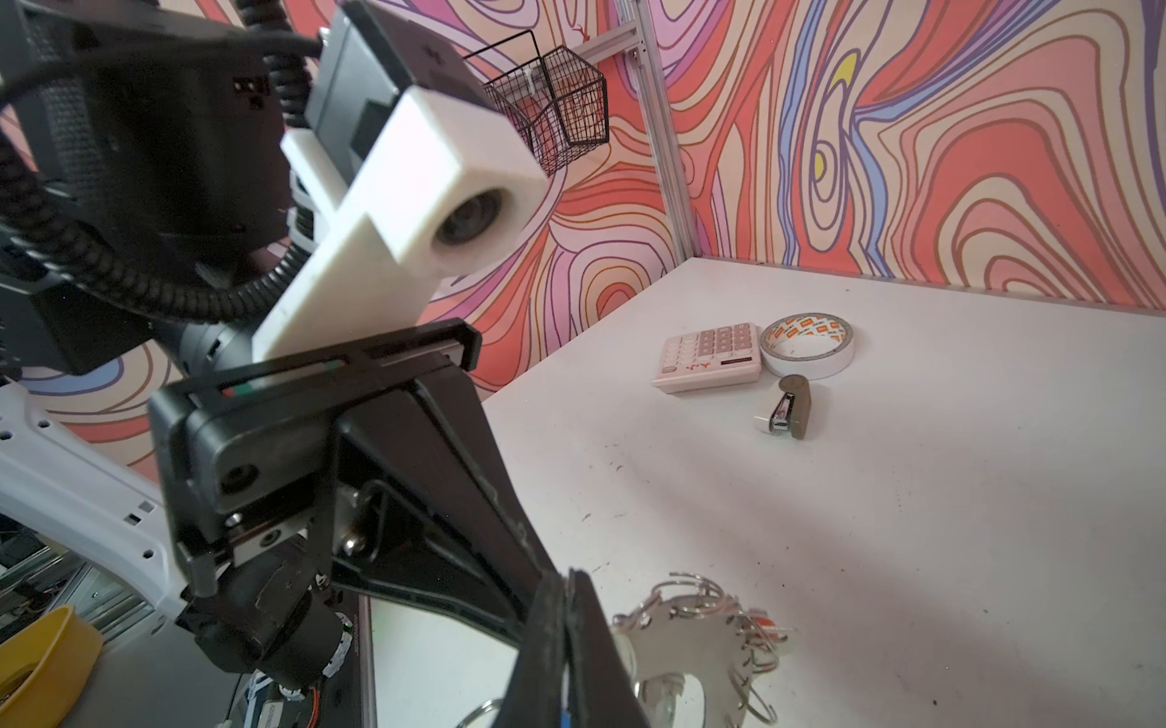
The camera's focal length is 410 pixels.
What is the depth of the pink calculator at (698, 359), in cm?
47.0
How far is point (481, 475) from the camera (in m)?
0.117
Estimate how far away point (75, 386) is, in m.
0.497
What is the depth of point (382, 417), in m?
0.111
